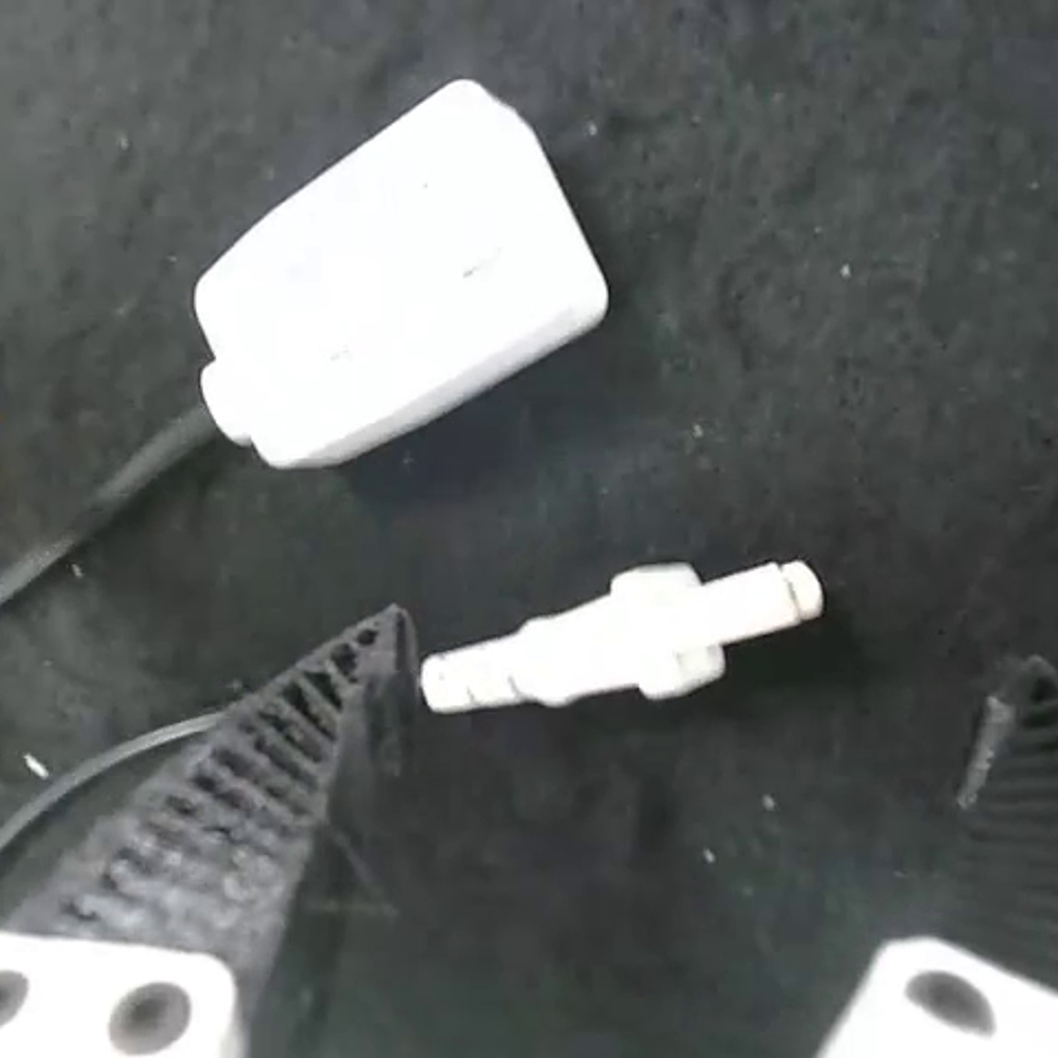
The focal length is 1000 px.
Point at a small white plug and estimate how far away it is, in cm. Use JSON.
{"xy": [622, 638], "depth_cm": 12.1}
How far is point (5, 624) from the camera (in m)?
0.169
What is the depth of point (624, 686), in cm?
13.6
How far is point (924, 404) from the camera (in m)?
0.123
